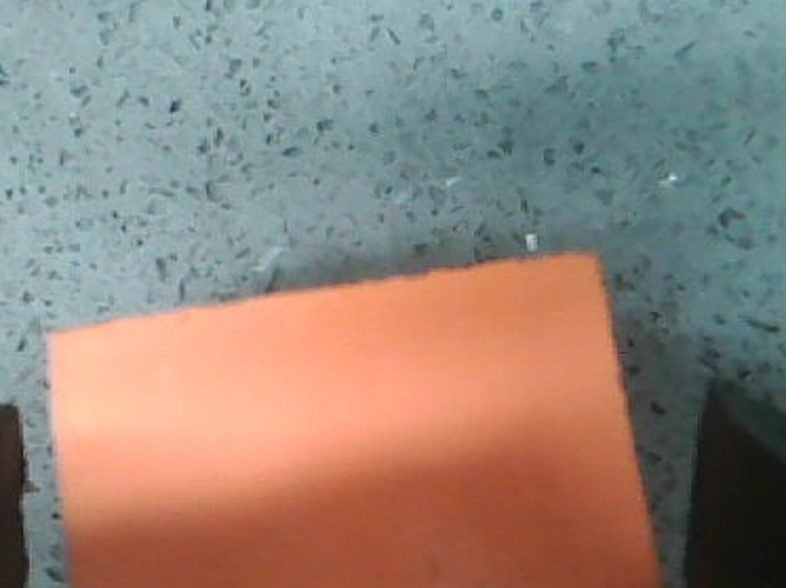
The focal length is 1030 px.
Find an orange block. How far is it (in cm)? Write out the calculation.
Pixel: (357, 521)
Edges: (71, 574), (645, 516)
Span in the image = √((645 − 71)² + (574 − 516)²) = 577 px
Actual span ≈ 5.7 cm
Distance = focal length × actual span ÷ span in the image = 1030 × 5.7 ÷ 577 = 10.2 cm
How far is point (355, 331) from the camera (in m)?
0.11
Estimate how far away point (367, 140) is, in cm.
17.8
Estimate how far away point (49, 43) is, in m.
0.19
